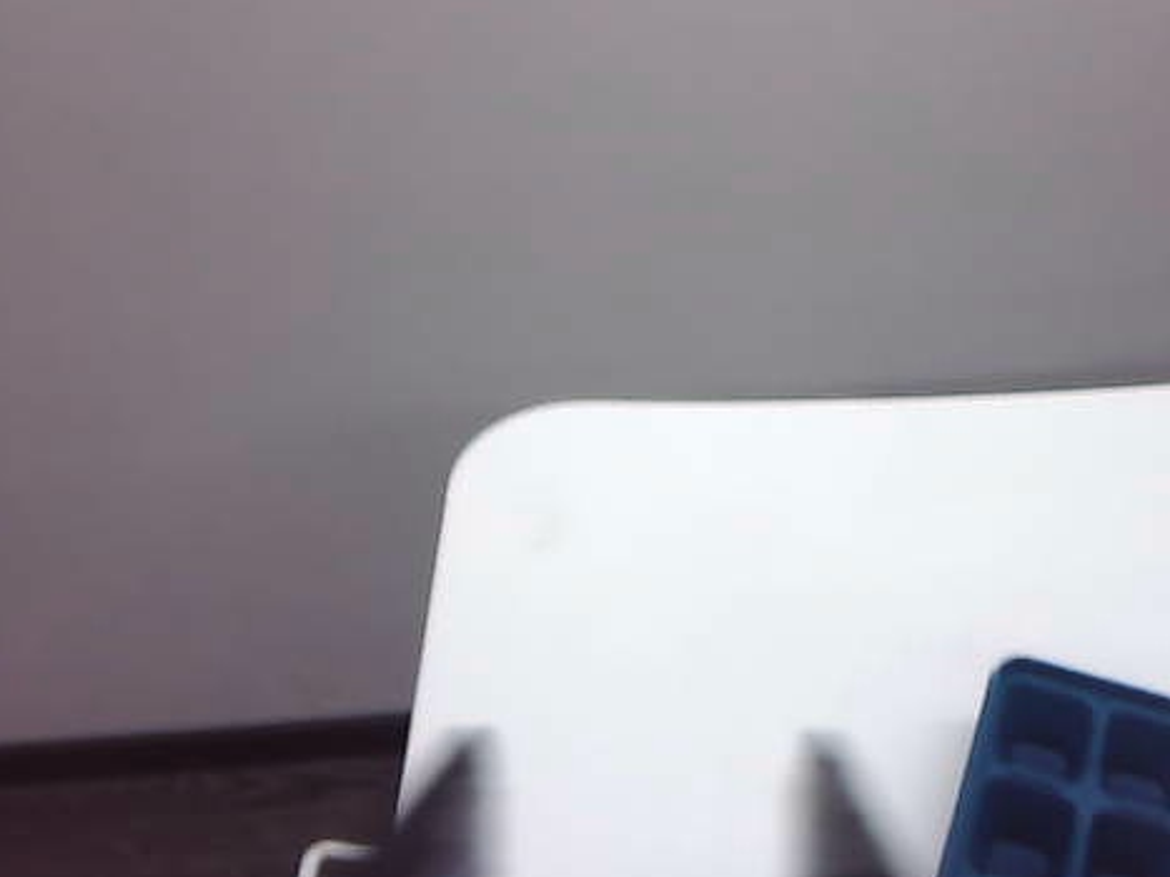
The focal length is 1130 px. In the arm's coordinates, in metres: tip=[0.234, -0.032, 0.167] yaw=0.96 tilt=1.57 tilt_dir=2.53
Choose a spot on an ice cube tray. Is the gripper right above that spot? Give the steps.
Ice cube tray: pixel (1086, 813)
Spot straight below the gripper: below the picture
Error right in the picture: about 0.085 m
Error up in the picture: about 0.135 m
Picture right, in the arm's axes = (cos(yaw), sin(yaw)) = (cos(0.96), sin(0.96)) = (0.574, 0.819)
Picture up, in the arm's axes = (-sin(yaw), cos(yaw)) = (-0.819, 0.574)
Move = error right * picture right + error up * picture up = 0.085 * (0.574, 0.819) + 0.135 * (-0.819, 0.574) = (-0.062, 0.147) m
Goal = tip + move = (0.234, -0.032) + (-0.062, 0.147) = (0.172, 0.115) m
Length of the move = sqrt((-0.062)^2 + 0.147^2) = 0.160 m
Lined up (within 0.02 m)? 0.160 >= 0.02, so no
